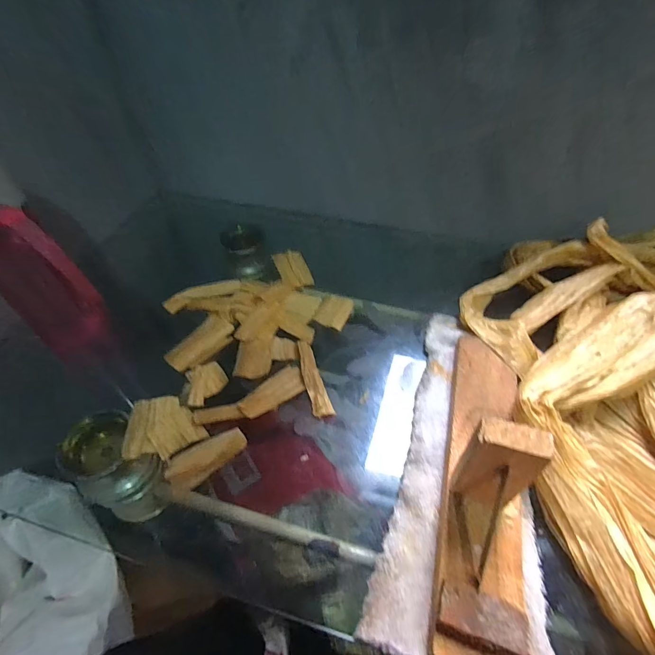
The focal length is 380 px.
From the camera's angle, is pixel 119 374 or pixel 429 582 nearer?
pixel 429 582

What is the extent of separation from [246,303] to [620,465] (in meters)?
0.404

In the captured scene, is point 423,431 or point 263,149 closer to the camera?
point 423,431

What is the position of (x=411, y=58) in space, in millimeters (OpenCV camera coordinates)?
(94, -300, 421)

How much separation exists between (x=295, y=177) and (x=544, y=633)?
57.7 cm

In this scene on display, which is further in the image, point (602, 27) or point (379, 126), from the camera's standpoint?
point (379, 126)

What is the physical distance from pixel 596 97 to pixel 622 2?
7.8 centimetres

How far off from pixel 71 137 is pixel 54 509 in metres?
0.457

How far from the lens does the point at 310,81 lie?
18.57 inches

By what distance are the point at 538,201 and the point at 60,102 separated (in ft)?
2.019

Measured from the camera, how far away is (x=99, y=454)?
0.385 meters

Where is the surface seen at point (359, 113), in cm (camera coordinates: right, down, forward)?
(4.1, -27.2, 47.9)

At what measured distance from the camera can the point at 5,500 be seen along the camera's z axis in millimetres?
402

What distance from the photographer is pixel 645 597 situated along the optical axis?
0.258 meters

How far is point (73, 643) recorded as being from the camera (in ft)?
1.135

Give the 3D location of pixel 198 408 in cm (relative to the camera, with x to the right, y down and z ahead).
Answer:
(-12.9, 8.1, 37.9)

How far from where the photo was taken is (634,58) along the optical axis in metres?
0.369

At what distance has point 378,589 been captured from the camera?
28.7 centimetres

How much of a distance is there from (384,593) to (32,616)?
0.344 metres

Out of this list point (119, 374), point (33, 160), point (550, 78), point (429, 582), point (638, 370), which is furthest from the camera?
point (119, 374)

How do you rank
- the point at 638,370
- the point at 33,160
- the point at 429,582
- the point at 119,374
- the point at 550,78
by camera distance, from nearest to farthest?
1. the point at 429,582
2. the point at 638,370
3. the point at 550,78
4. the point at 33,160
5. the point at 119,374

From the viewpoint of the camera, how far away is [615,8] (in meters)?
0.349

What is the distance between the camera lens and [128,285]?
606 mm
